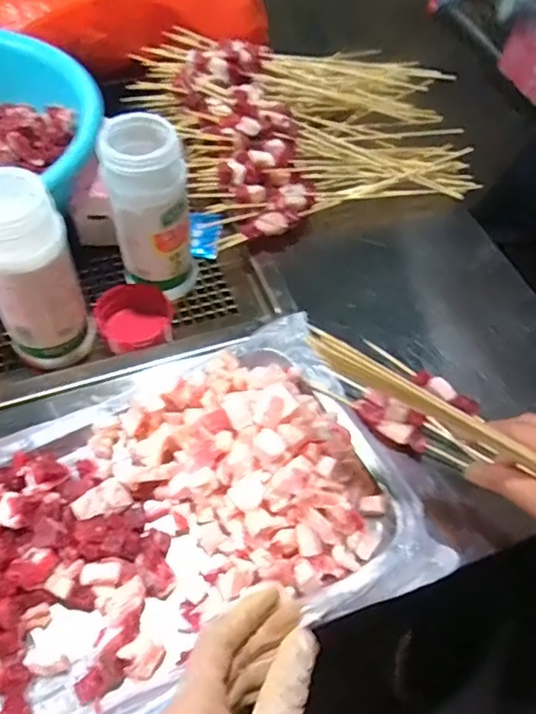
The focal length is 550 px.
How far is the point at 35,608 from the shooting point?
343mm

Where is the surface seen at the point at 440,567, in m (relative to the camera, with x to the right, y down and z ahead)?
(0.114, 0.138, 0.364)

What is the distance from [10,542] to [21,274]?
178mm

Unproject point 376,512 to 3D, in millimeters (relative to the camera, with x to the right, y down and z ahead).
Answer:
(76, 109, 388)

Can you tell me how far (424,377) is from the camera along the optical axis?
0.45m

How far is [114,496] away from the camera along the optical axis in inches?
14.65

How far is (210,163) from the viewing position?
0.56m

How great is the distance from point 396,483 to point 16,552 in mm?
257

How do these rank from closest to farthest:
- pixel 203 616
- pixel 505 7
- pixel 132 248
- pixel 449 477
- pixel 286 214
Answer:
pixel 203 616
pixel 449 477
pixel 132 248
pixel 286 214
pixel 505 7

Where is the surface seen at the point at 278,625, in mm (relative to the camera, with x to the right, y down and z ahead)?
(6, 146, 299)

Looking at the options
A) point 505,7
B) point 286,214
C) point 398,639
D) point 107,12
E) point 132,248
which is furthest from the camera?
point 505,7

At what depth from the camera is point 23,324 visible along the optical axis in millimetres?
417

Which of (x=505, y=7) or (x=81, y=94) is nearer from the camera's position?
(x=81, y=94)

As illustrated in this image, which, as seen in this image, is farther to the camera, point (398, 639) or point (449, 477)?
point (398, 639)

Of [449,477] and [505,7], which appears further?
[505,7]

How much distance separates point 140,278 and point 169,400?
0.15m

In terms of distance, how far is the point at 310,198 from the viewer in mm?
537

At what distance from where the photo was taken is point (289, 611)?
0.31 m

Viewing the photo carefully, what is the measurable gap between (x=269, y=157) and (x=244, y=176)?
0.111 ft

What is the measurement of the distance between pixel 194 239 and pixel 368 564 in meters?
0.36

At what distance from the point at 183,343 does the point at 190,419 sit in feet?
0.30

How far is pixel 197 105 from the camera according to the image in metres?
0.58

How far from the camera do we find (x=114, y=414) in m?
0.41
